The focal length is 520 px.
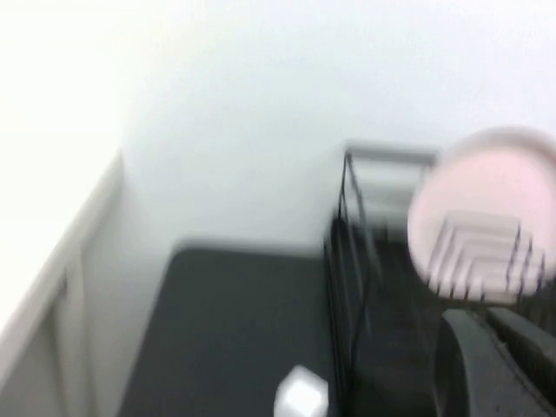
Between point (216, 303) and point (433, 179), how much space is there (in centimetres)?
28.8

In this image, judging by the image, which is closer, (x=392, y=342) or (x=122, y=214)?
(x=392, y=342)

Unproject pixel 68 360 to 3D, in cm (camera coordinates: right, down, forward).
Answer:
(-28.5, 19.9, 72.9)

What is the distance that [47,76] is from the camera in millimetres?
617

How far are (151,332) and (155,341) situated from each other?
0.050 ft

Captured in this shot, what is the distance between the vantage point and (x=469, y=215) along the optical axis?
23.67 inches

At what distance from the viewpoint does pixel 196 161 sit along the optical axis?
66.9 cm

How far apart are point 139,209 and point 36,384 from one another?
0.26 metres

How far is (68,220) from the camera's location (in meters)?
0.56

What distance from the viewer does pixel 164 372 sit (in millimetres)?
517

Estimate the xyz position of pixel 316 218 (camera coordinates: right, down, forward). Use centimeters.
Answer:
(5.7, 0.4, 70.9)

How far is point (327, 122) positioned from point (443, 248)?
20.4 centimetres

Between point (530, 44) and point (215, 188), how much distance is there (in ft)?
1.35

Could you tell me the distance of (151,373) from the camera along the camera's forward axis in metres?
0.51

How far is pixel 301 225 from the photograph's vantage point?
2.342 feet

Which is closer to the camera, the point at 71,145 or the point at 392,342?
the point at 392,342

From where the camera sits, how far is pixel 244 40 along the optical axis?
1.977ft

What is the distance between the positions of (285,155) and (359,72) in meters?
0.14

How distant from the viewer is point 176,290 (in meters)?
0.64

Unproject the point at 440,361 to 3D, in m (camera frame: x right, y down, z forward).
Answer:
(0.035, 0.031, 0.111)

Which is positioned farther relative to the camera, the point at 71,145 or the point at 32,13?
the point at 71,145
